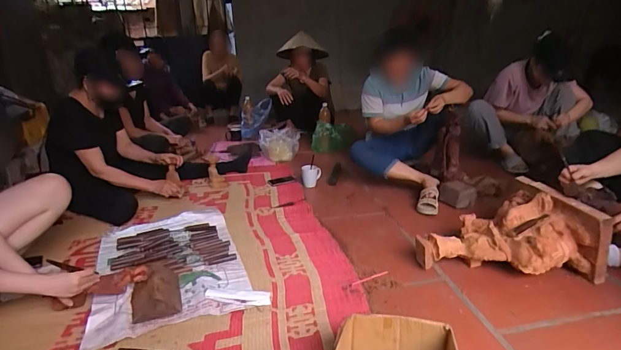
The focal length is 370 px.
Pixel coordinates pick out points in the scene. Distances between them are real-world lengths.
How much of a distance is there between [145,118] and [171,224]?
1035 millimetres

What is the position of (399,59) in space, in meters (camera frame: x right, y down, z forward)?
(0.461, -0.598, 1.940)

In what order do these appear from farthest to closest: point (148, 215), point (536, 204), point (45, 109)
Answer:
1. point (45, 109)
2. point (148, 215)
3. point (536, 204)

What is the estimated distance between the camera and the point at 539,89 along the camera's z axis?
1873mm

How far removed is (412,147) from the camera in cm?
190.4

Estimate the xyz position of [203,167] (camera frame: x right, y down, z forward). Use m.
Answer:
(-0.545, -0.036, 1.901)

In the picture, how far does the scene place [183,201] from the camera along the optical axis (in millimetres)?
1749

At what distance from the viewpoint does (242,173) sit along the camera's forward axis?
2069mm

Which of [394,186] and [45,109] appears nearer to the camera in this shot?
[394,186]

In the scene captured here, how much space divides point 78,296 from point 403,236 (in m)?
1.06

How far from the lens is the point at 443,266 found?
49.23 inches

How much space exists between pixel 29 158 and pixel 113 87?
3.096 feet

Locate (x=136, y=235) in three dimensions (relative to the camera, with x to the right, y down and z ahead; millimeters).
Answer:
(-663, 230, 1423)

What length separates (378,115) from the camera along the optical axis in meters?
1.85

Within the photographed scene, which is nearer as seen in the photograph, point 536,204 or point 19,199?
point 19,199

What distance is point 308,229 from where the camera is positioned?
146.4 cm

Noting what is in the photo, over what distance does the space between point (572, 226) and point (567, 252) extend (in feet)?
0.26

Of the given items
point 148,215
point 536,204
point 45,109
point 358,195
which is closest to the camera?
point 536,204

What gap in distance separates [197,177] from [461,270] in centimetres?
133.6

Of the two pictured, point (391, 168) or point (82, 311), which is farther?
point (391, 168)

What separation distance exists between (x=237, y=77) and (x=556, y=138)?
2068 mm

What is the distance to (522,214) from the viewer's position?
3.975 ft

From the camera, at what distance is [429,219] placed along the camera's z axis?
1600 mm
